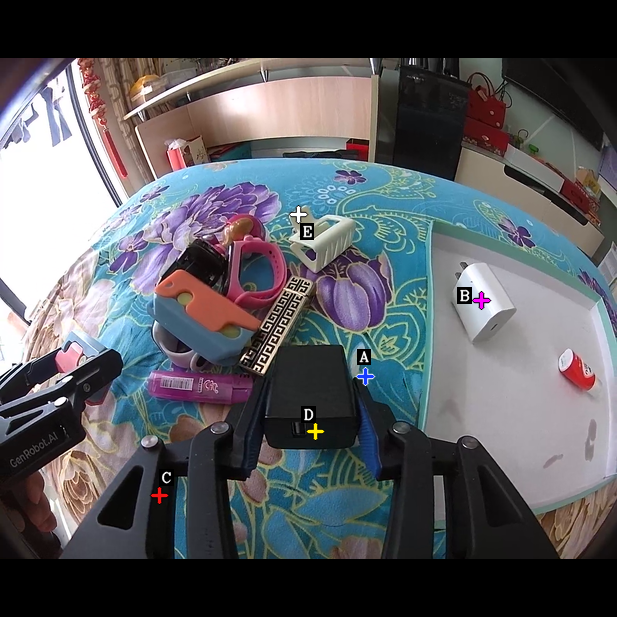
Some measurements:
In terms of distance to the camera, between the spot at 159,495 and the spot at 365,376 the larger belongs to the spot at 365,376.
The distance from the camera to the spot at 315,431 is 93 millimetres.
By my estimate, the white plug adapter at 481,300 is 123 millimetres from the camera.
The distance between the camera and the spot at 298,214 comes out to 191 millimetres.
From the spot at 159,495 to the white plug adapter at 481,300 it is 187 millimetres.
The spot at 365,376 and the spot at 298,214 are 144 millimetres apart.
